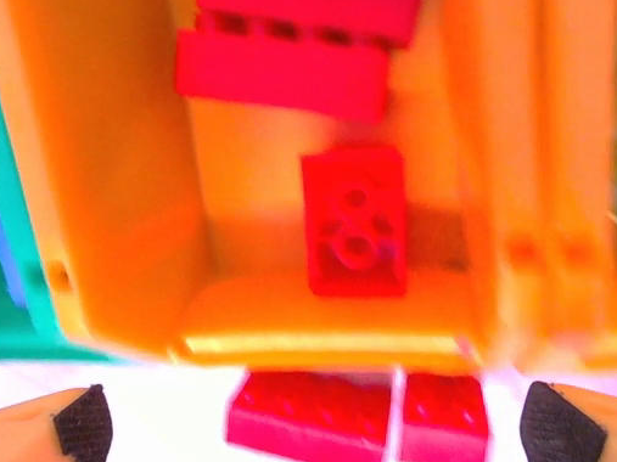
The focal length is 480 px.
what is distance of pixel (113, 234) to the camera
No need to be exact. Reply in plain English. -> Looks like 137 mm.
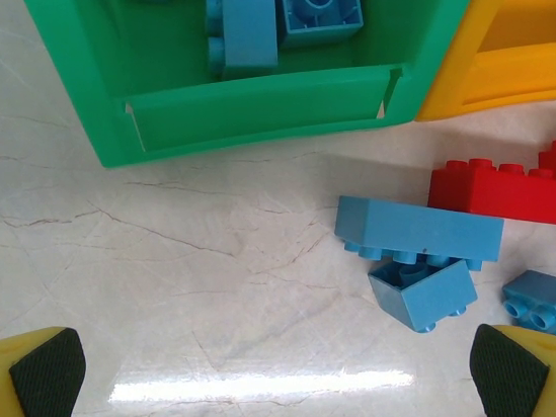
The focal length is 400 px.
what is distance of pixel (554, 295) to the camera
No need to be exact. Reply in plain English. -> Looks like 185 mm.
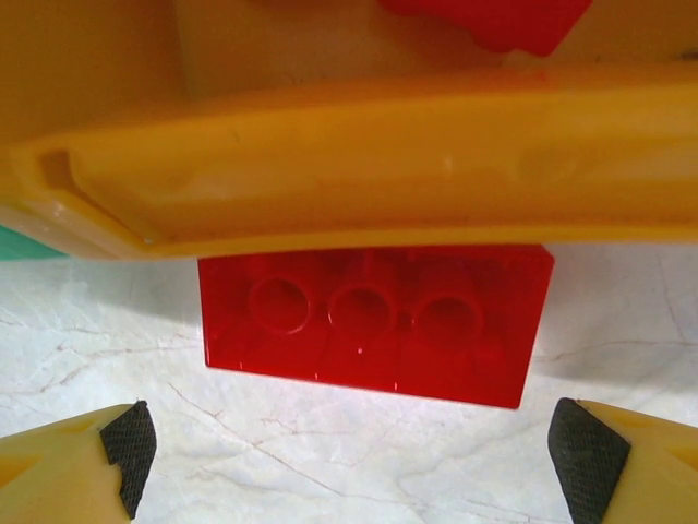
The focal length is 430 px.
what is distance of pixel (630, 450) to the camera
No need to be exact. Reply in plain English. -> Looks like 69 mm.
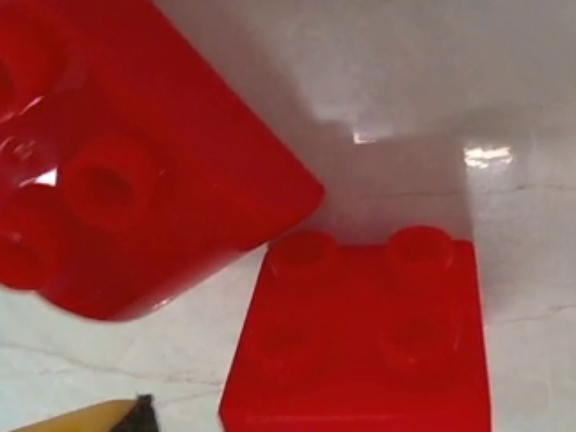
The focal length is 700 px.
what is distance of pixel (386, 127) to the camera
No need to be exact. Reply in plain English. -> Looks like 93 mm.
